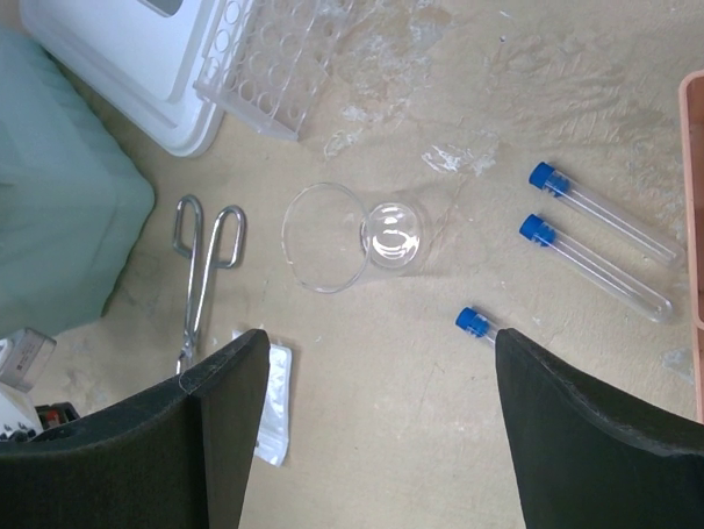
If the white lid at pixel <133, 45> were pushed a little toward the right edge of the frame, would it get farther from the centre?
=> no
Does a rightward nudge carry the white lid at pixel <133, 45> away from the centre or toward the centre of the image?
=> toward the centre
